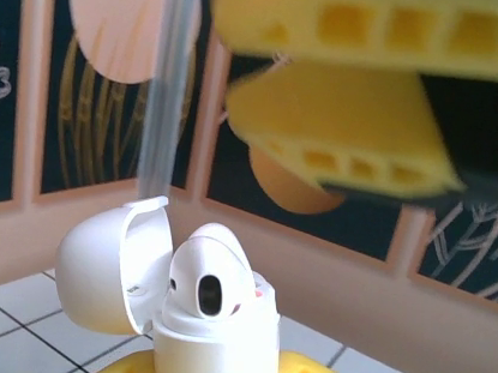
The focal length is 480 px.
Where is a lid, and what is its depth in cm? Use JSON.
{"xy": [113, 262], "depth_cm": 7.5}
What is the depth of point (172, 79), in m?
0.791
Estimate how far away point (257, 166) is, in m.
0.752
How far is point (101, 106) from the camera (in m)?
0.715
